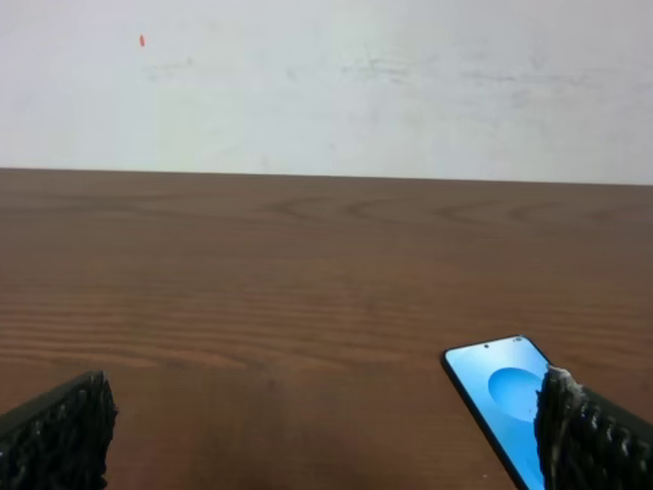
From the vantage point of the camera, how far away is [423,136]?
58.4 cm

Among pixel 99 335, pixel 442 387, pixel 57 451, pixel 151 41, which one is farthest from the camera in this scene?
pixel 151 41

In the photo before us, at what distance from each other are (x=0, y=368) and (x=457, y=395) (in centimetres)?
31.8

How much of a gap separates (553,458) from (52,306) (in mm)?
387

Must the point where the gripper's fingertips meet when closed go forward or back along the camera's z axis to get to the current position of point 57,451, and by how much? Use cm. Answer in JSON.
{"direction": "back", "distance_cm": 1.7}

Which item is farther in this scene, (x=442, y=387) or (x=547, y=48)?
(x=547, y=48)

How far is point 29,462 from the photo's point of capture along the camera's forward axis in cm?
7.1

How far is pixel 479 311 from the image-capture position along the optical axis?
37.6 centimetres

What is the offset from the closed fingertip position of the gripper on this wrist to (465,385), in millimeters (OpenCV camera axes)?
(93, 61, 200)

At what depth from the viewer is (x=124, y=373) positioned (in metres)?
0.31

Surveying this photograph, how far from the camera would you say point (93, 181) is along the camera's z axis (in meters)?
0.57

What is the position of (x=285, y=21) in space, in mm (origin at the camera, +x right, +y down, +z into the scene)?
(-48, -260, 513)

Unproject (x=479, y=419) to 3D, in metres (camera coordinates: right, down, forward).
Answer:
(0.097, 0.111, 0.277)

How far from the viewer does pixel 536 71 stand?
0.54 meters

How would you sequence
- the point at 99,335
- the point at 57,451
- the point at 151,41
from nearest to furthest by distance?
the point at 57,451, the point at 99,335, the point at 151,41

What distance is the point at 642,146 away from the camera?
0.60 meters

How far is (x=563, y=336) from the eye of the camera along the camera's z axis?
0.35 meters

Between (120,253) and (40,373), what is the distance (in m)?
0.15

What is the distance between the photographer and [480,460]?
25.9 centimetres

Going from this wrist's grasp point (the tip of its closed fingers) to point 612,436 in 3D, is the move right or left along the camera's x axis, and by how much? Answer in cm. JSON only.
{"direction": "right", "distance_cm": 4.8}

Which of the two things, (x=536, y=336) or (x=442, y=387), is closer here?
(x=442, y=387)

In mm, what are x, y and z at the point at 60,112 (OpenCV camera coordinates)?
(-339, -169, 564)

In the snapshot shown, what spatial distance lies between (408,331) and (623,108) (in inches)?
18.30

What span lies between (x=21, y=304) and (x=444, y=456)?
34.9 centimetres

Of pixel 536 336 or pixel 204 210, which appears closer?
pixel 536 336

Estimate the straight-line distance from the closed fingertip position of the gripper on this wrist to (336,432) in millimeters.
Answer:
196

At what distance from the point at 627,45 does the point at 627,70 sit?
0.03 m
